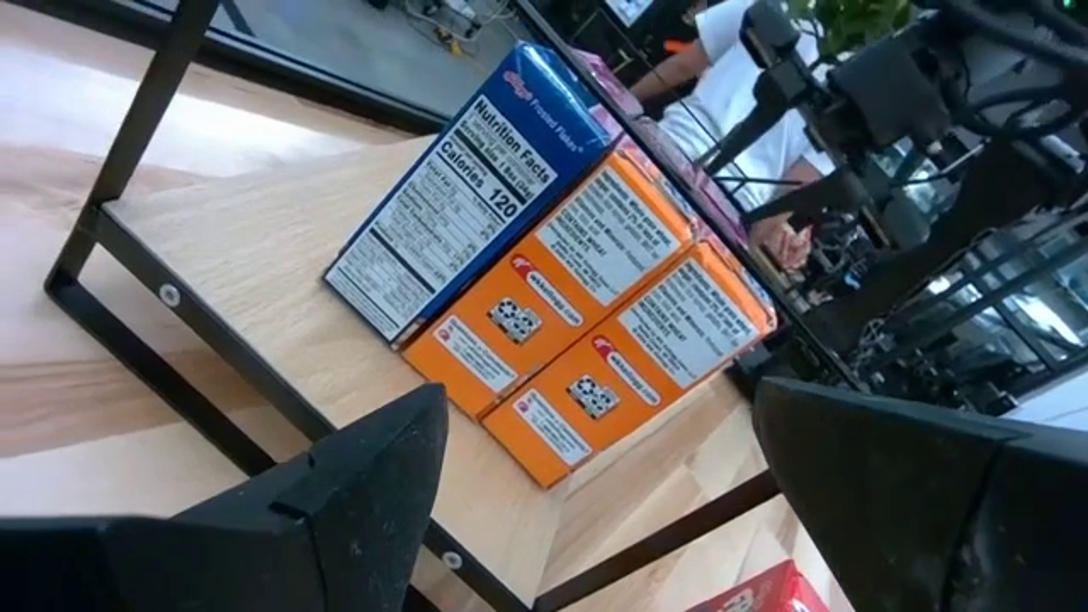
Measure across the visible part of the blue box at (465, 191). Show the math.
Physical span: about 4.2 cm
Opposite edges: (424, 153), (516, 238)
Span in pixels = sqrt((516 - 424)^2 + (238 - 153)^2) = 125 px
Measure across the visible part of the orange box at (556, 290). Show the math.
Physical span: about 3.9 cm
Opposite edges: (515, 247), (591, 327)
Span in pixels = sqrt((591 - 515)^2 + (327 - 247)^2) = 110 px
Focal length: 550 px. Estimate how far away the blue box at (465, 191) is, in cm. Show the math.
Distance = focal length * physical span / span in pixels = 550 * 4.2 / 125 = 18.5 cm
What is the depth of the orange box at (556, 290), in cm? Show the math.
Distance = focal length * physical span / span in pixels = 550 * 3.9 / 110 = 19.5 cm
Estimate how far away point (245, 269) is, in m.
0.195
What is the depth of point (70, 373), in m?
0.180
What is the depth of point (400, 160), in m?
0.321
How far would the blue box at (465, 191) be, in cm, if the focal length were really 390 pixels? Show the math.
Distance = focal length * physical span / span in pixels = 390 * 4.2 / 125 = 13.1 cm
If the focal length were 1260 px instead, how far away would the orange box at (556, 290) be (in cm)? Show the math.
Distance = focal length * physical span / span in pixels = 1260 * 3.9 / 110 = 44.7 cm
